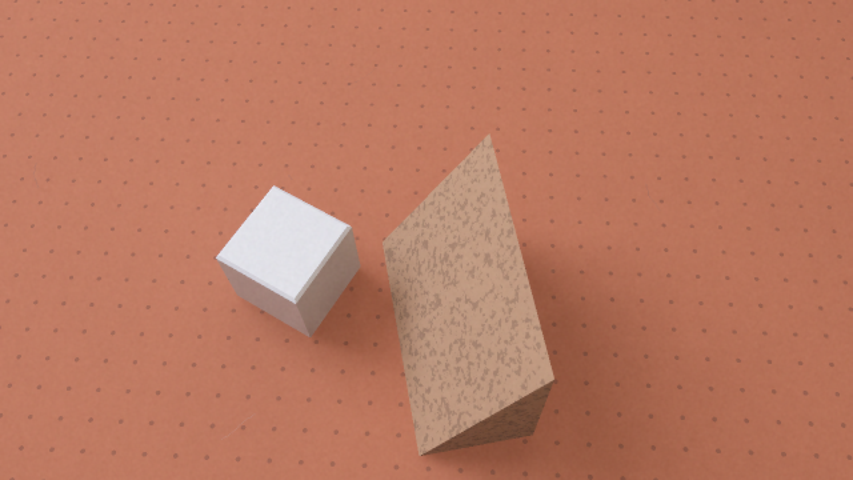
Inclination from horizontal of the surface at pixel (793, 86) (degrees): 0
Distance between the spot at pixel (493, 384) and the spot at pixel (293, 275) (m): 0.07
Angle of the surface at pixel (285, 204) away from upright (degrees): 89
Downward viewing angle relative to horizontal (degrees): 62
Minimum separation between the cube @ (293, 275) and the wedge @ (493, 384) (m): 0.01
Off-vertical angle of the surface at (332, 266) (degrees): 1
